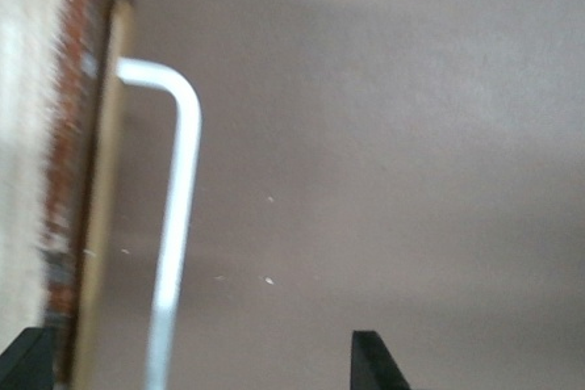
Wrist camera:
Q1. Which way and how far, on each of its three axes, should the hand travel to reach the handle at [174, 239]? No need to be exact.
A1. 1 cm to the left, 3 cm up and 4 cm forward, gripper frame.

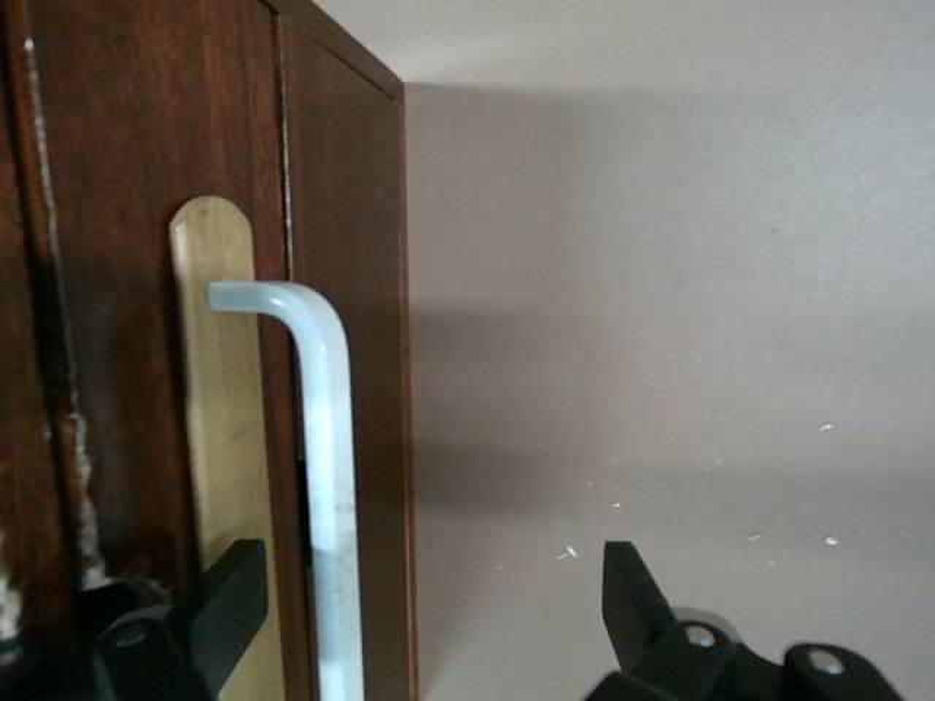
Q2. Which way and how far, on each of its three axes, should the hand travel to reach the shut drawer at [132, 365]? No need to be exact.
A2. 6 cm to the left, 6 cm up and 4 cm back, gripper frame.

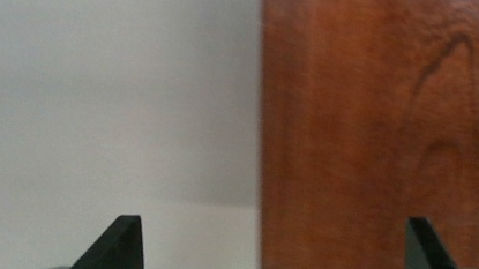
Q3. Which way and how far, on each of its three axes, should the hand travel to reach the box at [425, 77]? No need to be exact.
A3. 11 cm to the right, 4 cm up and 19 cm forward, gripper frame.

